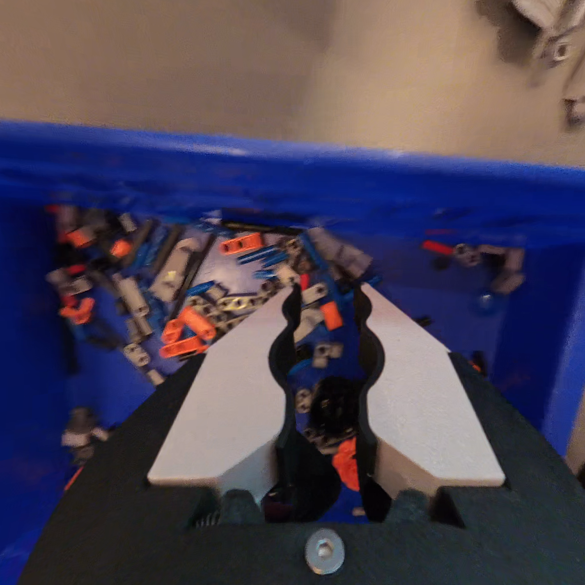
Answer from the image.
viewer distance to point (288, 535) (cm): 4.8
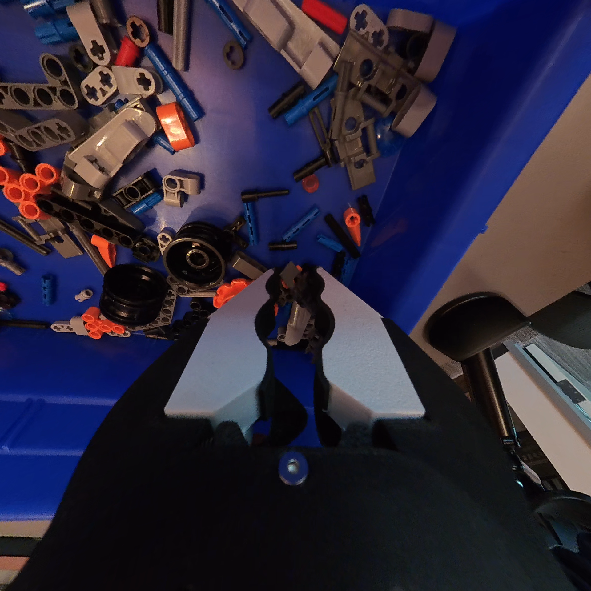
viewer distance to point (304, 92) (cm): 9.7
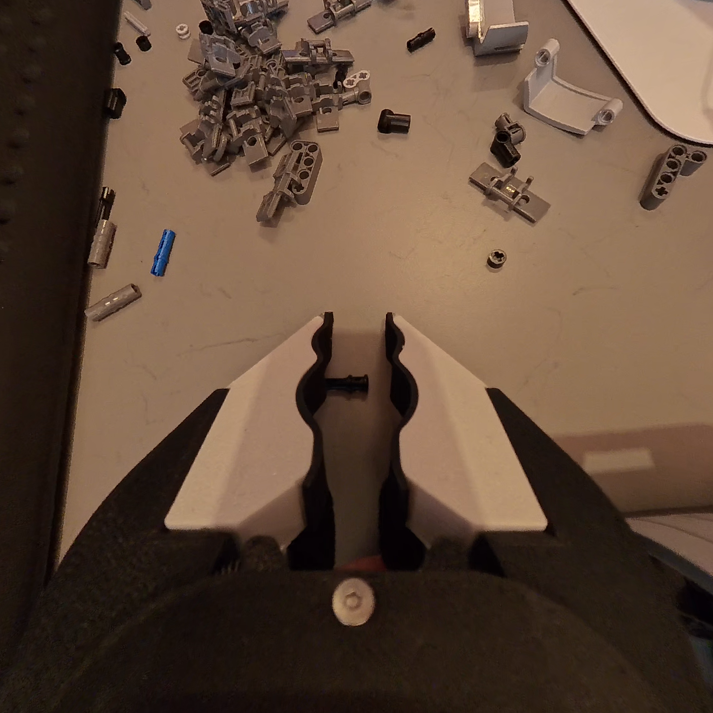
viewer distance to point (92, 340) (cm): 17.0
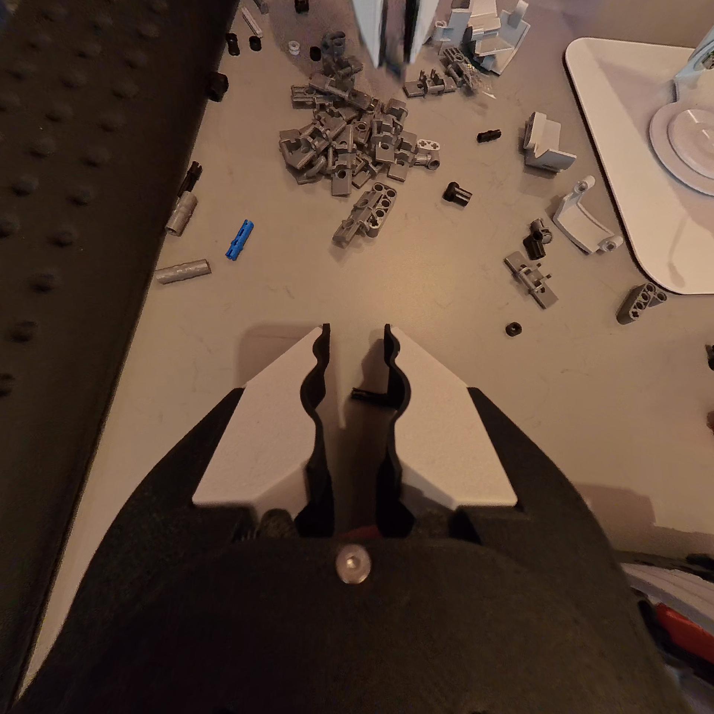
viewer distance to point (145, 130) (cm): 15.0
